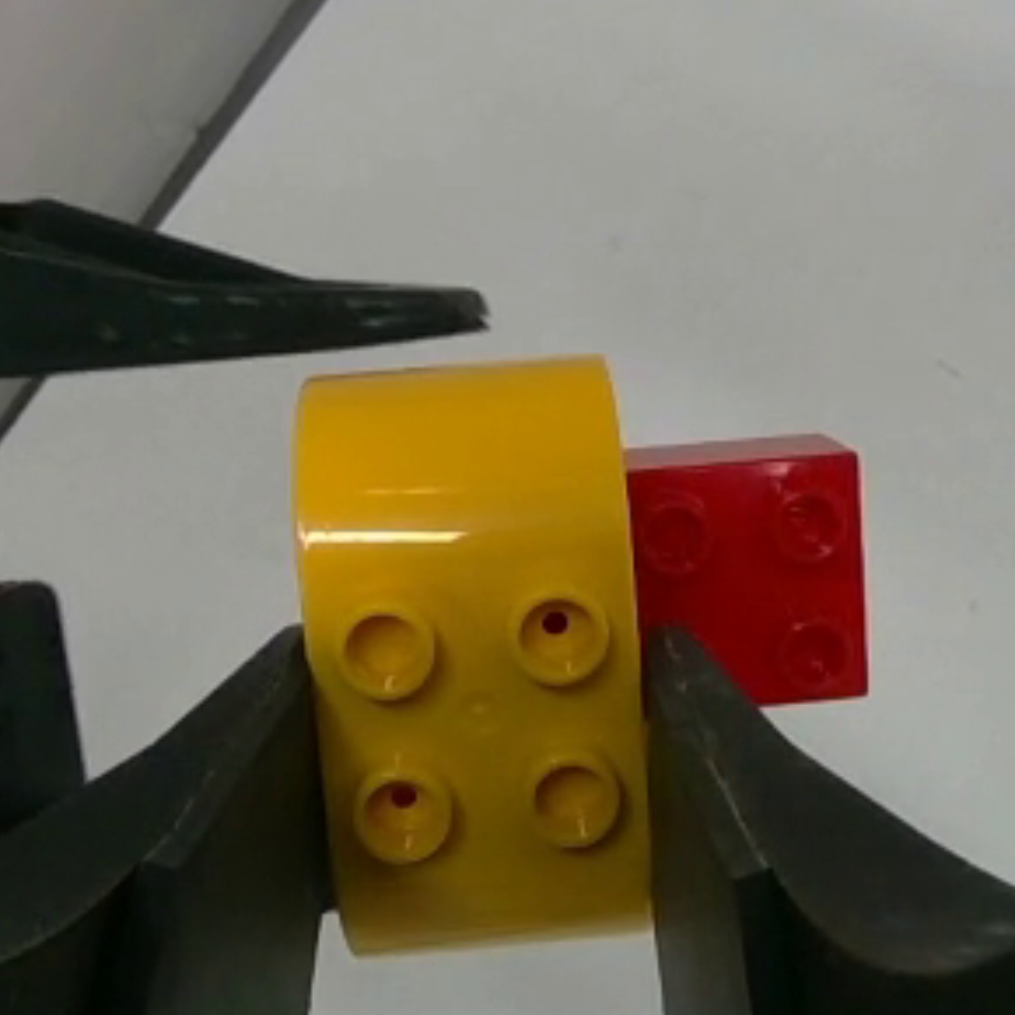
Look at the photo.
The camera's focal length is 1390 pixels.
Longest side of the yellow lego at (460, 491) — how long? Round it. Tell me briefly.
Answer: The estimated length of the yellow lego at (460, 491) is 6 centimetres.
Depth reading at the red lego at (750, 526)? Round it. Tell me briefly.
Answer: Seen from the camera, the red lego at (750, 526) lies at a depth of 15 centimetres.
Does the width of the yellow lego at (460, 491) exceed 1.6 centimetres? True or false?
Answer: true
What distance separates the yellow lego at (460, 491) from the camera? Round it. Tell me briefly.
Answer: In this image, the depth of the yellow lego at (460, 491) is roughly 13 centimetres.
